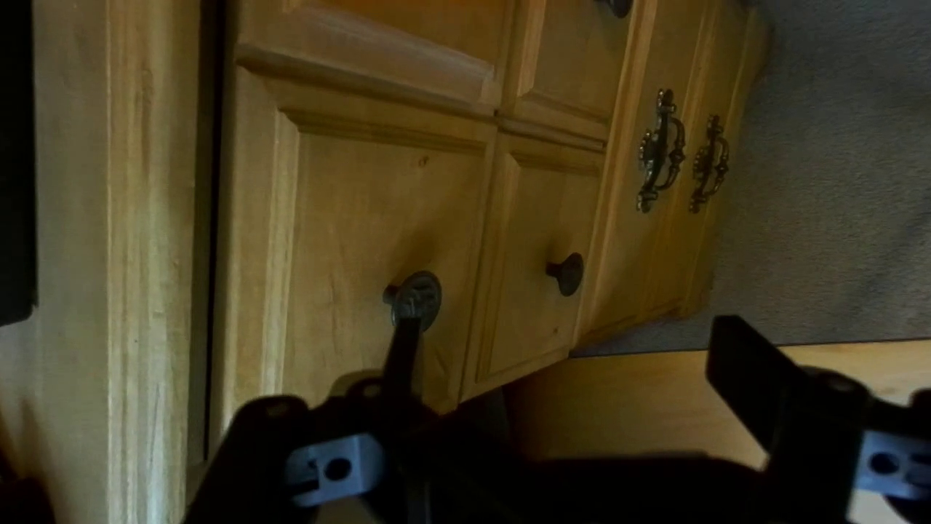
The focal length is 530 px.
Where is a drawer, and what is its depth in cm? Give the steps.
Position in the image: (548, 175)
Edge pixels: (518, 376), (551, 144)
Apparent size = √((551 − 518)² + (376 − 144)²) = 234 px
Physical size ≈ 16.8 cm
Depth = focal length × physical size ÷ apparent size = 530 × 16.8 ÷ 234 = 38.1 cm
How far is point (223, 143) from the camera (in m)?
0.184
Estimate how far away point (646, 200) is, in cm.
49.7
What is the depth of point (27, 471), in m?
0.270
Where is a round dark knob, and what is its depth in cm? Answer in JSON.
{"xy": [567, 271], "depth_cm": 37.0}
